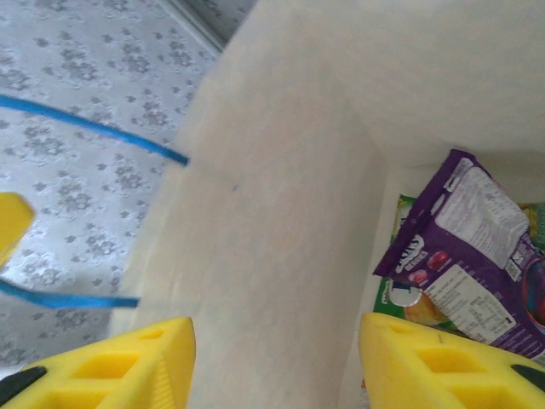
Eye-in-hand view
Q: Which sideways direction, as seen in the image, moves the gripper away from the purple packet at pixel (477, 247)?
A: Left.
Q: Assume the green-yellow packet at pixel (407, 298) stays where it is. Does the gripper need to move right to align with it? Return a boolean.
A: True
